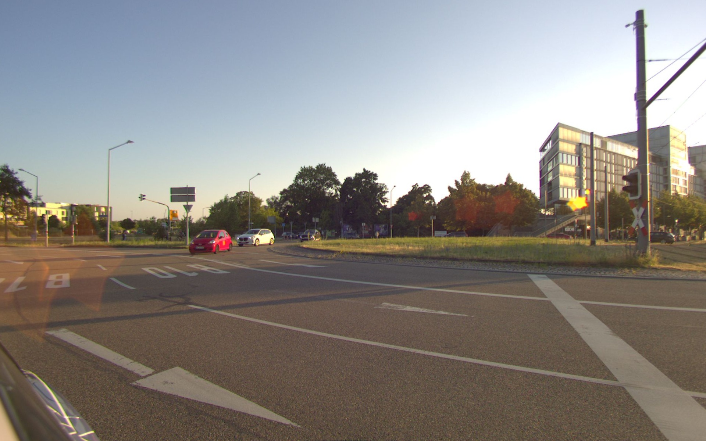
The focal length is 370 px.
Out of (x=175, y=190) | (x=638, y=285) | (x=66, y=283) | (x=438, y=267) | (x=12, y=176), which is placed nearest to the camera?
(x=638, y=285)

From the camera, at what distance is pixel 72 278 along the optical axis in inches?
451

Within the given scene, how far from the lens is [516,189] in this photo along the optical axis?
6953 centimetres

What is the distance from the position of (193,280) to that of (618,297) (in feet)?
34.0

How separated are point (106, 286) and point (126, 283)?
60 cm

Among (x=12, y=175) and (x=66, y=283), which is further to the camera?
(x=12, y=175)

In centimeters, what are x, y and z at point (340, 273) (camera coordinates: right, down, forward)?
(-23, 167, 1158)

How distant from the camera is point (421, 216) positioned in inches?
2830

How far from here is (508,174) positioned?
71642mm

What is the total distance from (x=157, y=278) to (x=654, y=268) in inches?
602

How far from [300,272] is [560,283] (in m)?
7.44

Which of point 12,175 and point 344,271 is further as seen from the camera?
point 12,175

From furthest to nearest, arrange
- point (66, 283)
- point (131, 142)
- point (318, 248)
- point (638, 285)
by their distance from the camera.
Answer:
point (131, 142)
point (318, 248)
point (66, 283)
point (638, 285)

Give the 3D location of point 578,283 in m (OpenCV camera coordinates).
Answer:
(5.77, 1.57, 9.18)

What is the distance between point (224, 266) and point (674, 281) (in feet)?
46.5

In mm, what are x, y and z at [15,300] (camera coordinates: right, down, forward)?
(-6887, 1646, 7622)

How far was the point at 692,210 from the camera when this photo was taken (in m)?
68.7

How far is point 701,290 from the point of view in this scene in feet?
26.6

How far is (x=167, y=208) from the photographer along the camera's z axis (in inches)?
2051

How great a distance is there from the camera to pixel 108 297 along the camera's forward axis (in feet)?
26.2

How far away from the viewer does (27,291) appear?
8.91 meters

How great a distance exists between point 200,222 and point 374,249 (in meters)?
47.5
